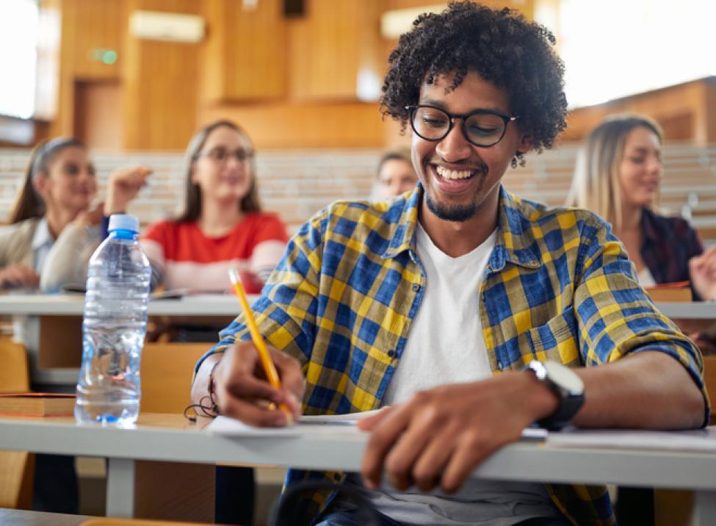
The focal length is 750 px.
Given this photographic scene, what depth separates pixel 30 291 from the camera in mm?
2371

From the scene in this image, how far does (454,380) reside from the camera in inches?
43.9

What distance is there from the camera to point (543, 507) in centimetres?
100

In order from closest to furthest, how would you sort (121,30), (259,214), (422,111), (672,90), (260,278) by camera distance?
(422,111), (260,278), (259,214), (672,90), (121,30)

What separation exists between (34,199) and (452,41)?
2.26 m

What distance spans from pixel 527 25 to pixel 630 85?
7.80m

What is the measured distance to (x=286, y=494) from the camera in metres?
0.73

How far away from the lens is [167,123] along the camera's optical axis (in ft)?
34.4

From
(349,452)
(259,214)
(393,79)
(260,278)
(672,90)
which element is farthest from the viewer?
(672,90)

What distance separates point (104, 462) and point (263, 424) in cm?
152

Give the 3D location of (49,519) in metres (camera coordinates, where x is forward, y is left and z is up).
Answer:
(0.86, 0.35, -0.29)

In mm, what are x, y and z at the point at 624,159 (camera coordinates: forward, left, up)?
(2623, -927, 359)

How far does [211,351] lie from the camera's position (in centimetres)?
102

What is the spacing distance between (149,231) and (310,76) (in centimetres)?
816

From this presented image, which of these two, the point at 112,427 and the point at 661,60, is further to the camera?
the point at 661,60

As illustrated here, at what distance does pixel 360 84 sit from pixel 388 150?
7214 millimetres

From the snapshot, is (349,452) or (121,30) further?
(121,30)

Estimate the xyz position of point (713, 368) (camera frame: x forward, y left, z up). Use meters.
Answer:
(1.34, -0.63, -0.19)

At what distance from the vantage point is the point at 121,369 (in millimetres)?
1011

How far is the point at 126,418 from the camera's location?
867 millimetres

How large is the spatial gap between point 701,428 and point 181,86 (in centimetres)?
1044

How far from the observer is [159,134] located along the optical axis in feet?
34.3
